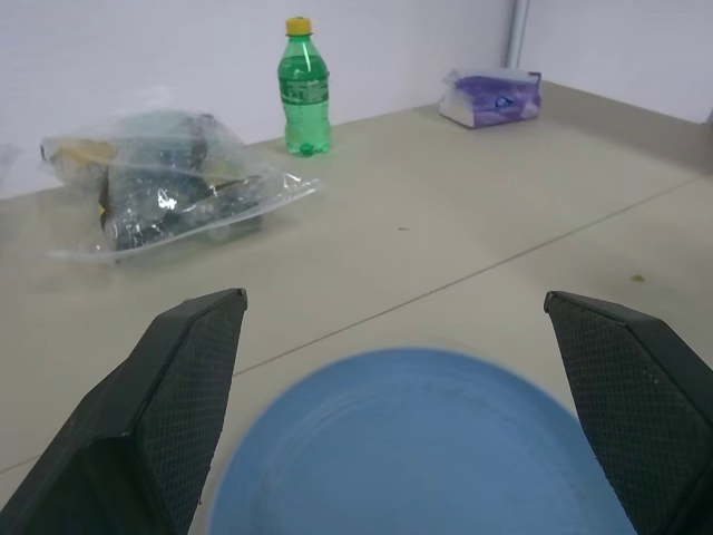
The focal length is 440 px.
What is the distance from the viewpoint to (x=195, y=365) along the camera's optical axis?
74mm

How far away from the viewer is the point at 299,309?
0.339 metres

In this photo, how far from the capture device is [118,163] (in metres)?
0.391

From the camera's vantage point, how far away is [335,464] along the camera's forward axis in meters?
0.231

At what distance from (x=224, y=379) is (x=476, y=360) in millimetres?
204

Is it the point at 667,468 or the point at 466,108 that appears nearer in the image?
the point at 667,468

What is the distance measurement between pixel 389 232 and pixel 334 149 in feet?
0.752

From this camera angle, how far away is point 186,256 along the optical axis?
16.03 inches

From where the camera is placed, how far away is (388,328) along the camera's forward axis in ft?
1.044

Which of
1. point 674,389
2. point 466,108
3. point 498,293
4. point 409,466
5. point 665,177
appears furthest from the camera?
point 466,108

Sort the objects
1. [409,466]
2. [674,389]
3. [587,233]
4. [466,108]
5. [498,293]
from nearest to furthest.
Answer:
1. [674,389]
2. [409,466]
3. [498,293]
4. [587,233]
5. [466,108]

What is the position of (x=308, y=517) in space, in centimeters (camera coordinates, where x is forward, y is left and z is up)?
(20.9, 2.5, -12.0)

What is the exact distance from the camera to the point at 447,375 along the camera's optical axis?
0.884 feet

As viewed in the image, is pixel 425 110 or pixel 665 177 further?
pixel 425 110

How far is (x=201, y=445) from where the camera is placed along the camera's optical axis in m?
0.075

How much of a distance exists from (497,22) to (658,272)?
1.950 feet

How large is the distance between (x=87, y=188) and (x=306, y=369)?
0.858 feet

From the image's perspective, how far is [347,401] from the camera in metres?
0.259

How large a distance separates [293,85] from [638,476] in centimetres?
54.2

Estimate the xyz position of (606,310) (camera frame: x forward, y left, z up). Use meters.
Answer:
(0.082, -0.047, -0.008)

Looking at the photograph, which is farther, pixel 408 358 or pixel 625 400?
pixel 408 358

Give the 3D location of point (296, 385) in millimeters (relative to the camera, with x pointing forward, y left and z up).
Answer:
(255, 36, -68)
